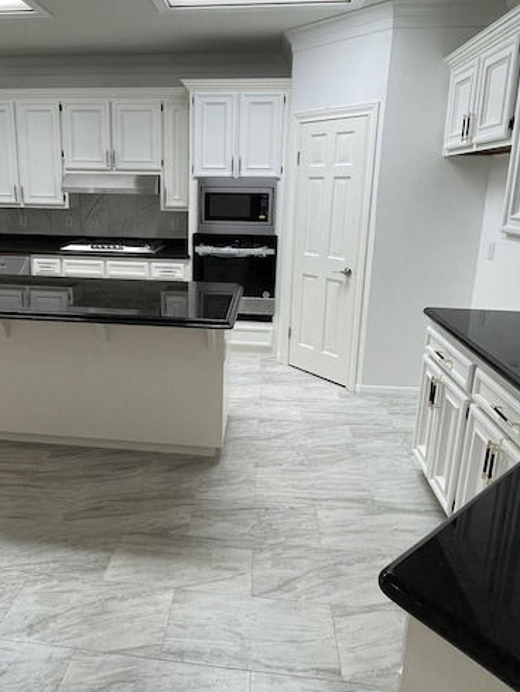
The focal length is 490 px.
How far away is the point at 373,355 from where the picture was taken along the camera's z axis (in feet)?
12.8

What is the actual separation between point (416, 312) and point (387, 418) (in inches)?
32.1

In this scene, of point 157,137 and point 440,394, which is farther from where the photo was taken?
point 157,137

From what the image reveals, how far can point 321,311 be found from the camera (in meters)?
4.09

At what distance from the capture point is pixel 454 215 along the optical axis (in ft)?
11.6

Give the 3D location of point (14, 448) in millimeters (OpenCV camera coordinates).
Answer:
(-1472, 600, 2878)

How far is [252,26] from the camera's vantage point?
3.56 m

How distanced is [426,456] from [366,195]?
185cm

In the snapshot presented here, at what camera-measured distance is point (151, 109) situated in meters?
4.30

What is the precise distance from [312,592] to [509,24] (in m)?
2.73

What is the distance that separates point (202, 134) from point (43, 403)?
261 centimetres

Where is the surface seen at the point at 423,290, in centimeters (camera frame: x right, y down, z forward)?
(116, -43, 373)

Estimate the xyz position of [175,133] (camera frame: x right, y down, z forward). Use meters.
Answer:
(-0.79, -1.98, 4.35)

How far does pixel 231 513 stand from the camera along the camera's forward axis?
2.49 m

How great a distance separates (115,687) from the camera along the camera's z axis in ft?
5.32

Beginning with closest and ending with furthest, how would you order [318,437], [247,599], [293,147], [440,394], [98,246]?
1. [247,599]
2. [440,394]
3. [318,437]
4. [293,147]
5. [98,246]

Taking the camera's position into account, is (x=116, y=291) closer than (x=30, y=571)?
No

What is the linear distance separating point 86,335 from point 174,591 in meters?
1.36

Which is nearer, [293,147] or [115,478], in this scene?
[115,478]

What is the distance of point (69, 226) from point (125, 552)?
3.85 m

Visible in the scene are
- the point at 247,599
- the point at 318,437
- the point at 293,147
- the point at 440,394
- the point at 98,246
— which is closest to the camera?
the point at 247,599

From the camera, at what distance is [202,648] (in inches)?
70.3

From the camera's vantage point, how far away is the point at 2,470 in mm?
2655
